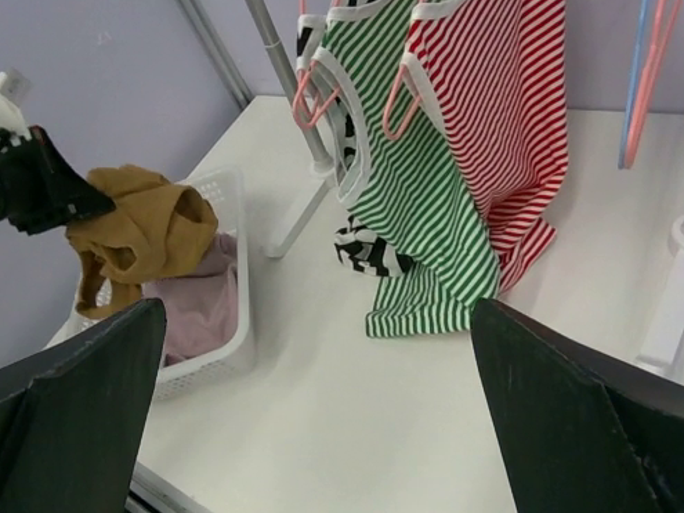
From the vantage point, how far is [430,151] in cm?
55.7

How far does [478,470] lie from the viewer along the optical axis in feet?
1.769

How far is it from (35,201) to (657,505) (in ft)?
1.843

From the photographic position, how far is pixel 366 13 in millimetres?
467

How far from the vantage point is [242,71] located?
1.107 metres

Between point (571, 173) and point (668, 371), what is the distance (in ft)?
0.993

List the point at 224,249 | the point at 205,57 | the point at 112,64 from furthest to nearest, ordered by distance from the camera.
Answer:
the point at 205,57 → the point at 112,64 → the point at 224,249

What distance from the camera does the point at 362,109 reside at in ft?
1.651

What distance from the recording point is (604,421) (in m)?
0.083

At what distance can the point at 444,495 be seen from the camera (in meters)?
0.535

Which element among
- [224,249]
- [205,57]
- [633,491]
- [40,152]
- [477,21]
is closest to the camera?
[633,491]

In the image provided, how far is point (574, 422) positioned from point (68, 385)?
8.7cm

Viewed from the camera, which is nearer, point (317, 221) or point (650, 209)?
point (650, 209)

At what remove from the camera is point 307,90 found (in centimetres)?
48.9

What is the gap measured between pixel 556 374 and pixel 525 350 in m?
0.015

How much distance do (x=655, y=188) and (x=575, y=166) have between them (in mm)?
102

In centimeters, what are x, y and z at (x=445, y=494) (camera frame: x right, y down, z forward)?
(10.1, 23.1, 53.5)

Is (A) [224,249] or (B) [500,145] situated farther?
(A) [224,249]

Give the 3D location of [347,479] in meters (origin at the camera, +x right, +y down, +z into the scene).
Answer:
(0.005, 0.234, 0.576)

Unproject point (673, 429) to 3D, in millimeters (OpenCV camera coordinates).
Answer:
(40, 21, 67)

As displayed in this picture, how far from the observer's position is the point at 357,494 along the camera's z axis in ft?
1.846

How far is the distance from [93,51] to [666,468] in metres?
0.992

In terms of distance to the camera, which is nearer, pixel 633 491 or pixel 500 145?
pixel 633 491
